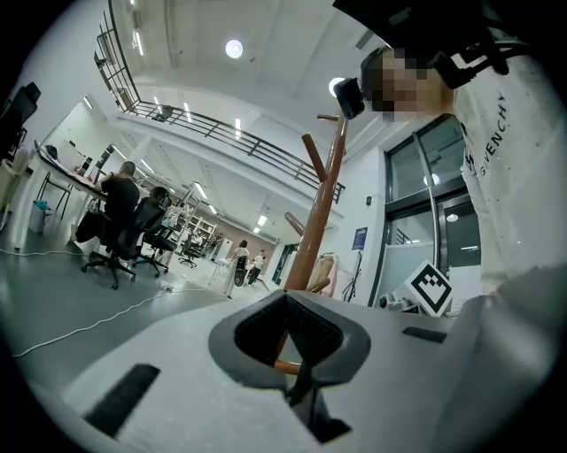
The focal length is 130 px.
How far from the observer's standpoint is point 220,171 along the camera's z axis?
2.900 meters

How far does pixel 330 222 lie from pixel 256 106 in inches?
169.47

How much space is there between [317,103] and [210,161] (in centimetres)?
332.4

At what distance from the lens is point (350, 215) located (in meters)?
3.011

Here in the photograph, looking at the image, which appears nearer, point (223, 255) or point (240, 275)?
point (240, 275)

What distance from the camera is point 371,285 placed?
6.294 ft

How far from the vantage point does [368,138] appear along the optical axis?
3.014 meters

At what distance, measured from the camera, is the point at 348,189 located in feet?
11.449

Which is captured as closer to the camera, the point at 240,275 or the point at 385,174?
the point at 385,174

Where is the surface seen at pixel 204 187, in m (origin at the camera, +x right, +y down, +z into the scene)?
(-3.047, -1.474, 4.555)

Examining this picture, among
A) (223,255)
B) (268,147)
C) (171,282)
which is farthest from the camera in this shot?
(223,255)

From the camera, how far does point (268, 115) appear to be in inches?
142.45

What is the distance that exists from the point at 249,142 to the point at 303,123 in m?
1.899

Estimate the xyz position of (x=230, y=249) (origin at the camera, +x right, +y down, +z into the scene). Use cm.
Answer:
(-256.6, 117.4, 611.9)

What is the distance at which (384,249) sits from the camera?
2.126m

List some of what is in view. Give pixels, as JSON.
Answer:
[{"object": "dark strap", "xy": [301, 388]}]

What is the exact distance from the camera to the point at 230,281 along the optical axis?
11.351ft

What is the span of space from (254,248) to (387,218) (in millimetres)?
5386
